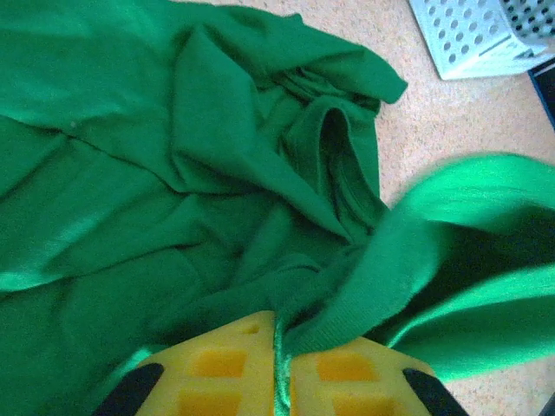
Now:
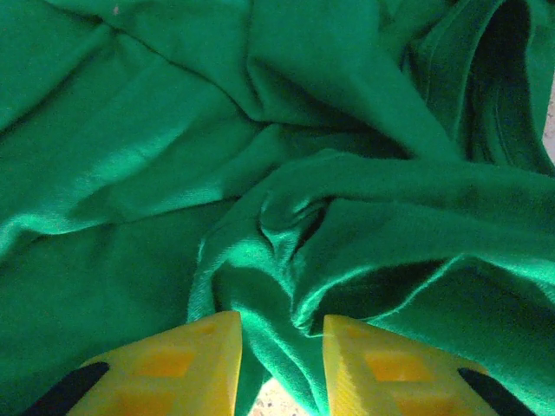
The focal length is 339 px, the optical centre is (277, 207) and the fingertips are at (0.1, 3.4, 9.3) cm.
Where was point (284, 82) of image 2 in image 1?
[200, 166]
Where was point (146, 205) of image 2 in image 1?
[100, 259]
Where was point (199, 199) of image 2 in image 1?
[142, 250]
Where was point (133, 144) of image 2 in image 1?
[90, 214]
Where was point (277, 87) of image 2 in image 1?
[194, 170]
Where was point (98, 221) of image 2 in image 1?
[62, 274]
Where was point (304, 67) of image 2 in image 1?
[213, 155]
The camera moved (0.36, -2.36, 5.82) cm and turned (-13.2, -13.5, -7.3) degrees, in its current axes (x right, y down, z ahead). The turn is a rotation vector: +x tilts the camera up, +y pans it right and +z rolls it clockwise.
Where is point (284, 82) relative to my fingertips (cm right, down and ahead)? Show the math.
In image 1: (200, 166)
Lens distortion: small
Without the rotation = (200, 166) rotated by (13.2, 13.5, 7.3) degrees = (290, 80)
Parallax in x = 290 - 284 = 6 px, too small to triangulate
Depth by eye: about 13.9 cm
Right of the camera = (x - centre x) * depth / focal length = (284 - 277) * 13.9 / 339 = 0.3 cm
Down from the camera = (y - centre y) * depth / focal length = (82 - 207) * 13.9 / 339 = -5.1 cm
Offset = (right, down, depth) - fingertips = (0.3, -5.1, 13.9) - (0.1, 3.4, 9.3) = (0.2, -8.5, 4.6) cm
Would the fingertips close on that exact spot? no
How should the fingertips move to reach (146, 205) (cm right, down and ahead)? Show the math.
In image 1: (100, 259)
Lens distortion: small
Without the rotation = (100, 259) rotated by (13.2, 13.5, 7.3) degrees = (192, 163)
Parallax in x = 192 - 146 = 46 px
Pixels from centre = 192 - 277 = -85 px
Depth = (focal length * move right - pixels from centre * move ahead) / parallax = (339 * 0.36 - (-85) * 5.82) / 46 = (122.04 - (-494.7)) / 46 = 616.74 / 46 = 13.4 cm
Right of the camera = (x - centre x) * depth / focal length = (146 - 277) * 13.4 / 339 = -5.2 cm
Down from the camera = (y - centre y) * depth / focal length = (205 - 207) * 13.4 / 339 = -0.1 cm
Offset = (right, down, depth) - fingertips = (-5.2, -0.1, 13.4) - (0.1, 3.4, 9.3) = (-5.3, -3.5, 4.1) cm
Would the fingertips close on that exact spot? no
